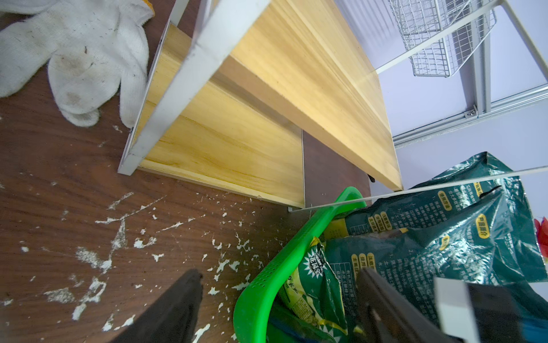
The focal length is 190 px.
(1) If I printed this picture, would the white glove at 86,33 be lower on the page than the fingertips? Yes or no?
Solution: no
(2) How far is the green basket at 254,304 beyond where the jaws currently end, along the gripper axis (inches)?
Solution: 2.2in
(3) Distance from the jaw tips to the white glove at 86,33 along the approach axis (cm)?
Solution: 18.1cm
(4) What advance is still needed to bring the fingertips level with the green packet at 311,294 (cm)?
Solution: 8.3cm
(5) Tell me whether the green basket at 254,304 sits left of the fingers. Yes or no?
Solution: yes
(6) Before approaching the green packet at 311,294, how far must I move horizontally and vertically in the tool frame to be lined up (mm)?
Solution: 43mm to the right; 146mm down
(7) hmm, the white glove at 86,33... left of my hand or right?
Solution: left
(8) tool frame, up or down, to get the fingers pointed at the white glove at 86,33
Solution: up
